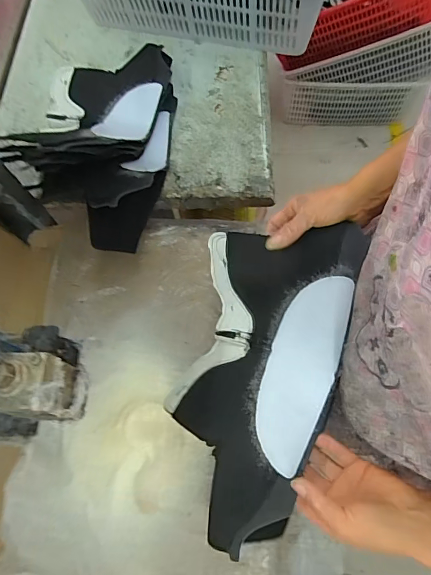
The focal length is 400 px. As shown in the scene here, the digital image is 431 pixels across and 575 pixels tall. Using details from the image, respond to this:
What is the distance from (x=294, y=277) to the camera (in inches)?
17.04

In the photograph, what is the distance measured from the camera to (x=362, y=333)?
335 millimetres

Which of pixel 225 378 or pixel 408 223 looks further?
pixel 225 378

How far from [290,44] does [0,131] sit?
562mm

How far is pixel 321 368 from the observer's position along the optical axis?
42.6 centimetres

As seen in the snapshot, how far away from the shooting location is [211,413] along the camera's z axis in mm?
476

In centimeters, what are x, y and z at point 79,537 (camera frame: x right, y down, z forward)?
(-17.7, 32.7, 55.2)

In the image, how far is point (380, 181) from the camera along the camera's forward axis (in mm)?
390

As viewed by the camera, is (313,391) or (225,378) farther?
(225,378)

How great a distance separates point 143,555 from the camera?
1.808 feet

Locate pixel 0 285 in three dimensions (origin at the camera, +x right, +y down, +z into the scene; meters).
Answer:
(-0.350, -0.004, 0.677)

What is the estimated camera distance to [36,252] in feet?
2.407

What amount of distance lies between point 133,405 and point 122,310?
148mm

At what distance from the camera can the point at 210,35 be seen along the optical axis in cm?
77.4

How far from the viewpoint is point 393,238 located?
0.941 ft

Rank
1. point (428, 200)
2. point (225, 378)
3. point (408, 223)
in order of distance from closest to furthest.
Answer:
point (428, 200)
point (408, 223)
point (225, 378)

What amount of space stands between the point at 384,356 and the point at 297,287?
14.7 cm

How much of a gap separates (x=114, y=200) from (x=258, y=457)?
35.3 cm

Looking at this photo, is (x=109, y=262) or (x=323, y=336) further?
(x=109, y=262)

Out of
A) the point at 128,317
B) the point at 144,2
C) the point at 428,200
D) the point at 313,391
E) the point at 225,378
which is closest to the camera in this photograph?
the point at 428,200

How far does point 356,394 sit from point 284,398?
0.086 m

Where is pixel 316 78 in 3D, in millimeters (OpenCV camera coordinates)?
(349, -724, 1324)

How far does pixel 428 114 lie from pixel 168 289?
1.605 ft
